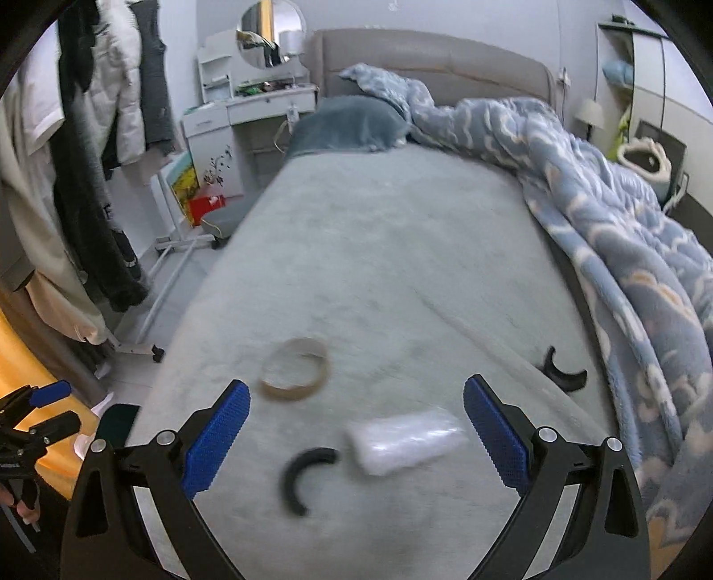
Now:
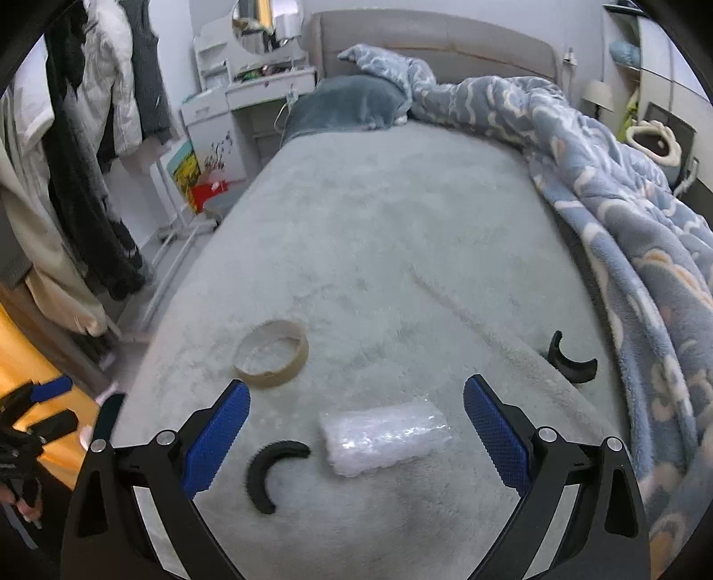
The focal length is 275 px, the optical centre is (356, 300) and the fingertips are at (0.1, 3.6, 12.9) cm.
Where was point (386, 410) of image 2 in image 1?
[406, 417]
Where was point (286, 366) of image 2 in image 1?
[311, 381]
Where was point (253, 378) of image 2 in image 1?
[280, 392]
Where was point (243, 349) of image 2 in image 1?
[268, 365]
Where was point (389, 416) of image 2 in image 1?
[410, 422]
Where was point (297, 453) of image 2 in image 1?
[326, 459]
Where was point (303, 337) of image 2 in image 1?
[326, 355]
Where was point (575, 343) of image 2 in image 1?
[566, 357]
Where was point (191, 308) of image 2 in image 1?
[209, 325]
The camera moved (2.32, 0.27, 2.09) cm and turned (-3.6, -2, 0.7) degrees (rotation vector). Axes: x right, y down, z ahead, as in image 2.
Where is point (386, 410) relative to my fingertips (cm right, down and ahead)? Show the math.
Match in image 1: (406, 417)
Lens distortion: too large to triangulate
Depth ≈ 14.2 cm
Right of the camera ≈ 1.7 cm
Down from the camera ≈ 6.1 cm
Offset = (right, down, depth) - fingertips = (1.7, 6.1, 14.2) - (0.1, 3.6, 12.9) = (1.6, 2.5, 1.3) cm
Between the fingers? no
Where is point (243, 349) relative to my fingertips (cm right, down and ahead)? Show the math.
Match in image 1: (268, 365)
Lens distortion: too large to triangulate
Depth ≈ 18.9 cm
Right of the camera ≈ -8.4 cm
Down from the camera ≈ 3.6 cm
Offset = (right, down, depth) - fingertips = (-8.4, 3.6, 18.9) - (0.1, 3.6, 12.9) = (-8.5, 0.0, 6.0) cm
Between the fingers? no
